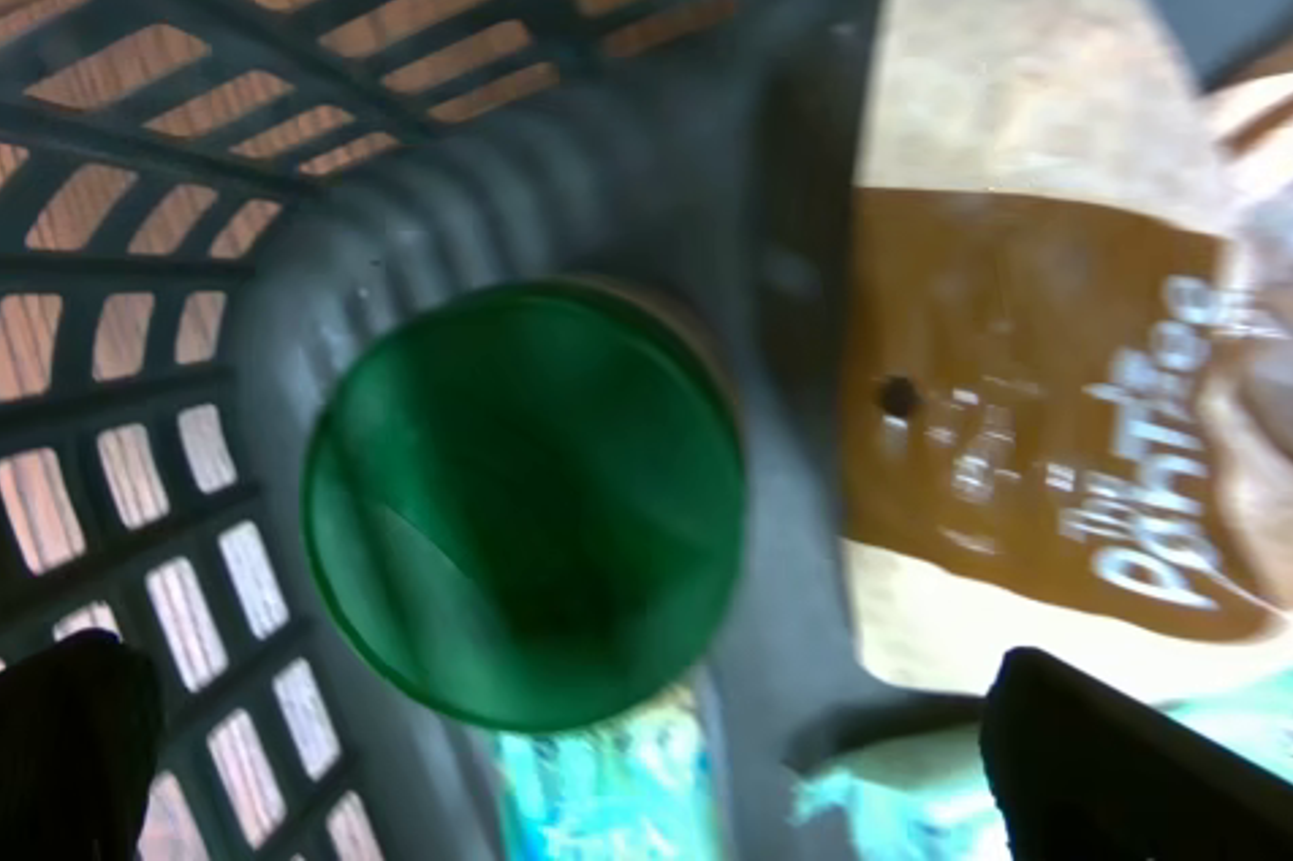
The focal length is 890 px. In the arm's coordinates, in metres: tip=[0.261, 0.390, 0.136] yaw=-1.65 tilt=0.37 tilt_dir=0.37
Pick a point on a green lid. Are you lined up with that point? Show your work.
Green lid: pixel (525, 495)
Spot straight below the gripper: (591, 589)
Gap right in the image ~ -0.009 m
Gap up in the image ~ 0.013 m
Image right, in the arm's axes = (cos(yaw), sin(yaw)) = (cos(-1.65), sin(-1.65)) = (-0.079, -0.997)
Image up, in the arm's axes = (-sin(yaw), cos(yaw)) = (0.997, -0.079)
Move = gap right * image right + gap up * image up = -0.009 * (-0.079, -0.997) + 0.013 * (0.997, -0.079) = (0.014, 0.008) m
Target = tip + move = (0.261, 0.390) + (0.014, 0.008) = (0.275, 0.398) m
Length of the move = sqrt(0.014**2 + 0.008**2) = 0.016 m
Lined up (within 0.02 m)? 0.016 < 0.02, so yes
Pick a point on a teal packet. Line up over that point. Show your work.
Teal packet: pixel (604, 789)
Spot straight below the gripper: (591, 589)
Gap right in the image ~ -0.005 m
Gap up in the image ~ -0.067 m
Image right, in the arm's axes = (cos(yaw), sin(yaw)) = (cos(-1.65), sin(-1.65)) = (-0.079, -0.997)
Image up, in the arm's axes = (-sin(yaw), cos(yaw)) = (0.997, -0.079)
Move = gap right * image right + gap up * image up = -0.005 * (-0.079, -0.997) + (-0.067) * (0.997, -0.079) = (-0.066, 0.010) m
Target = tip + move = (0.261, 0.390) + (-0.066, 0.010) = (0.195, 0.400) m
Length of the move = sqrt((-0.066)**2 + 0.010**2) = 0.067 m
Lined up already (within 0.02 m)? 0.067 >= 0.02, so no
